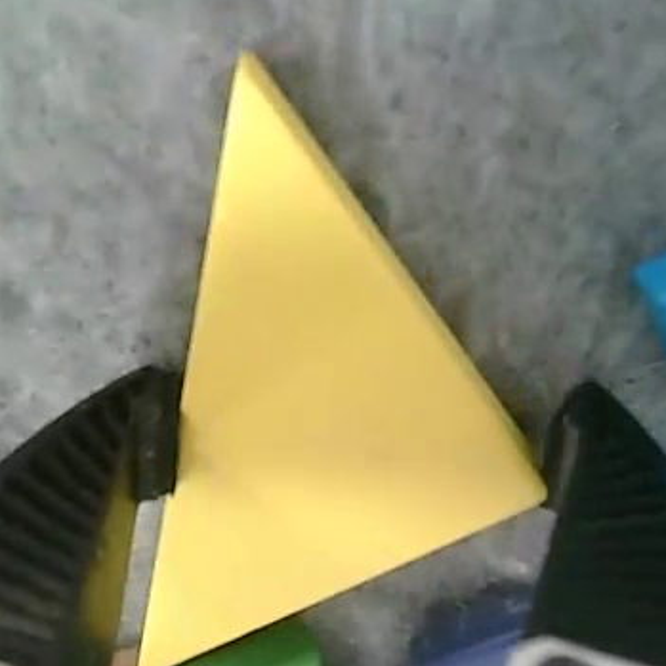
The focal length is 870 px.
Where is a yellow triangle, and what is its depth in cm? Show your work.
Pixel: (350, 445)
Edges: (187, 363), (507, 415)
Size in the image = sqrt((507 - 187)^2 + (415 - 363)^2) = 324 px
True size ≈ 4.0 cm
Distance = focal length * true size / size in the image = 870 * 4.0 / 324 = 10.7 cm
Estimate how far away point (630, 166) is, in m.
0.10
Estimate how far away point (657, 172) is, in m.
0.10
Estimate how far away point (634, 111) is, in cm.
9.6
